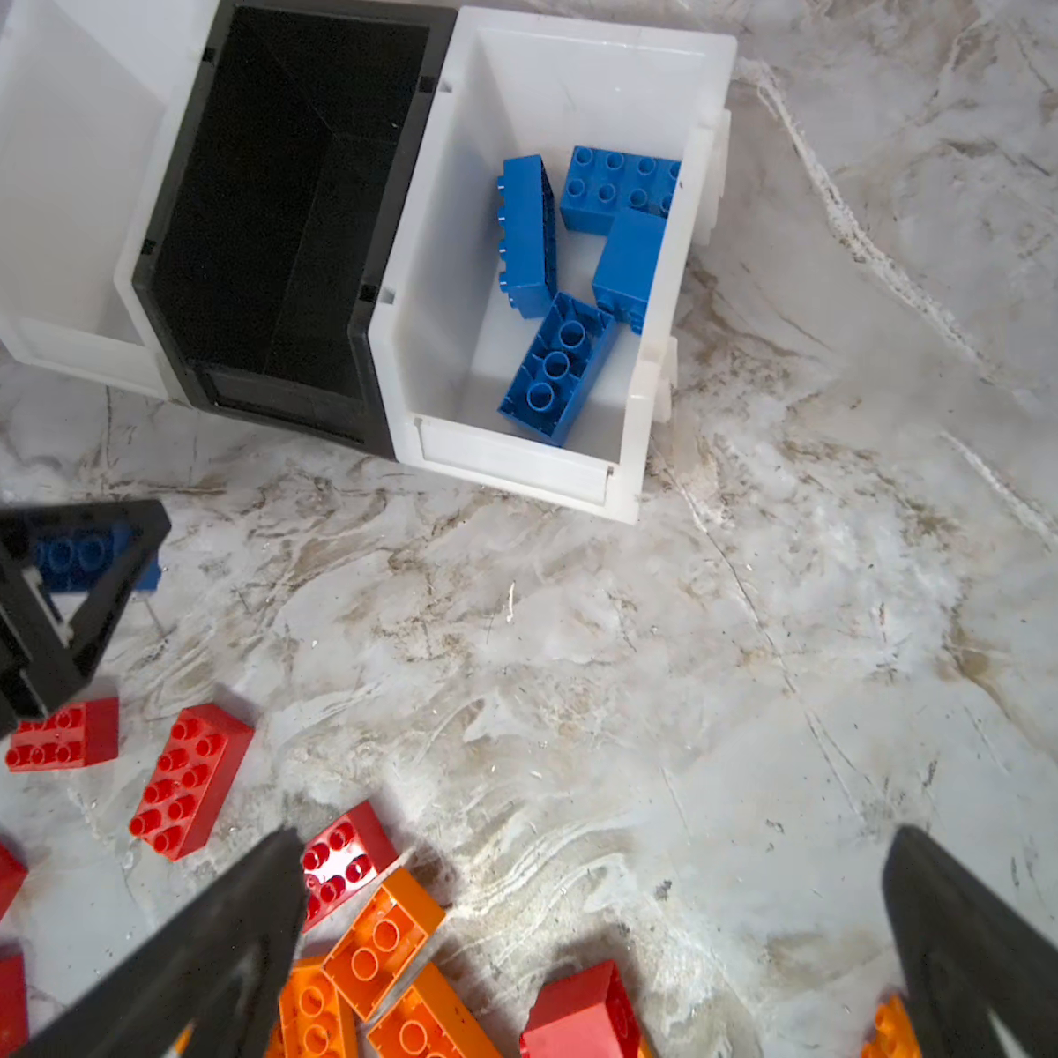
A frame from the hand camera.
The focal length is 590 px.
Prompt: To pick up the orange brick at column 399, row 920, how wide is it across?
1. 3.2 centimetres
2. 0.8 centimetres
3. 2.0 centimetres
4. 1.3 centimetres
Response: 1. 3.2 centimetres

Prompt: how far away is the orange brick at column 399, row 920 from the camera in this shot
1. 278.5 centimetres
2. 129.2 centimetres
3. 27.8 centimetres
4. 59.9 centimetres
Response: 3. 27.8 centimetres

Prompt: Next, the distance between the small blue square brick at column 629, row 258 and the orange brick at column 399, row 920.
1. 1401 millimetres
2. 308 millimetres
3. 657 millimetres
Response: 2. 308 millimetres

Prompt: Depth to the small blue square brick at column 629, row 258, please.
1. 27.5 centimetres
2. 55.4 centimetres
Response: 1. 27.5 centimetres

